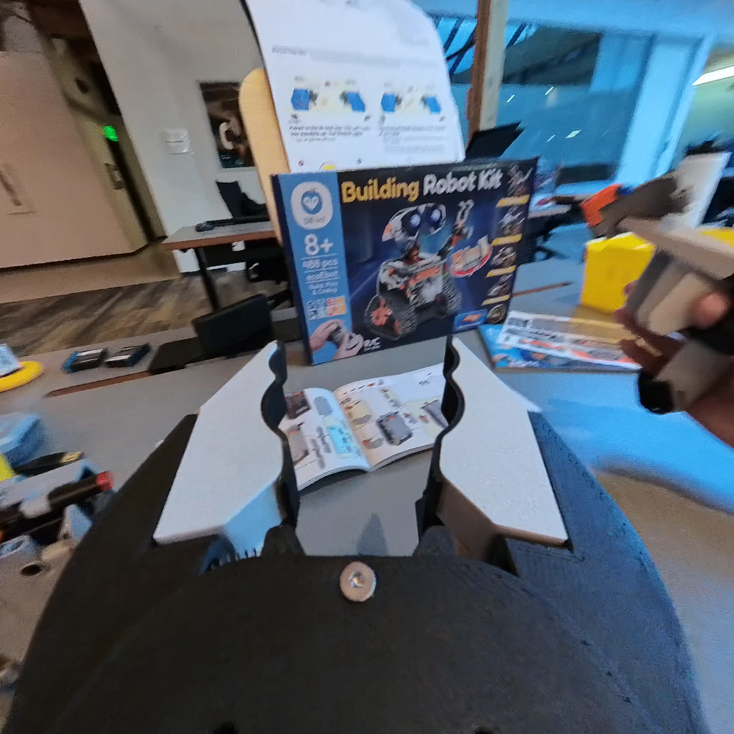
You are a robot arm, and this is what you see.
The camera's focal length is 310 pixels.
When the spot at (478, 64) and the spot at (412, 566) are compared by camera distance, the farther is the spot at (478, 64).
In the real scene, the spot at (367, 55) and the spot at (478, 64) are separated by 3075 mm, point to point.
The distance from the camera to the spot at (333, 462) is 249 mm.
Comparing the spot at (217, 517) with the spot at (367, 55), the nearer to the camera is the spot at (217, 517).
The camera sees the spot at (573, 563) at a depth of 56 mm.
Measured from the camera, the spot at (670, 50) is 4417 mm away.
